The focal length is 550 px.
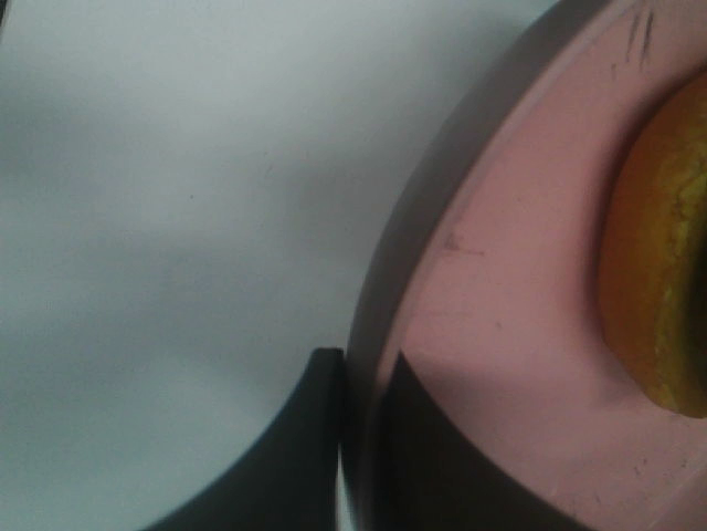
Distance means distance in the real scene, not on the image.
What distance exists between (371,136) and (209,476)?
0.163 m

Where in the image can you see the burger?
(663,278)

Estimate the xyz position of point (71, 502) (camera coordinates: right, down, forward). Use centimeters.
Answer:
(-11.2, 10.2, 22.1)

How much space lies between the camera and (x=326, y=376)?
0.329 feet

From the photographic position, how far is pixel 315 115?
0.679ft

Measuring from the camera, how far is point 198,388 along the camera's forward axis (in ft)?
0.743

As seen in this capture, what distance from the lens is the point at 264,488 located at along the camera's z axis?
0.068 m

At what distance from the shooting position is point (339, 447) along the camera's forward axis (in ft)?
0.334

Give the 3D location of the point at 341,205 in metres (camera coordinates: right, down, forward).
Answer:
(-0.005, -0.016, 0.224)

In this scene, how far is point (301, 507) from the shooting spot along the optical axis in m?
0.064

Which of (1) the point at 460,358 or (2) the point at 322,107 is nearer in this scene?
(1) the point at 460,358

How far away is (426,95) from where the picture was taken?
0.220 metres

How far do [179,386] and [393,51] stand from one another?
156 millimetres

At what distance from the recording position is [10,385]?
194 millimetres

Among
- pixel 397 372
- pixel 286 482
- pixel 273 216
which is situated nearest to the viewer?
pixel 286 482

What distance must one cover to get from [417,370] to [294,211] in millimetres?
115

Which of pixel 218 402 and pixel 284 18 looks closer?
pixel 284 18

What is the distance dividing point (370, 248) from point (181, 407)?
0.102 m
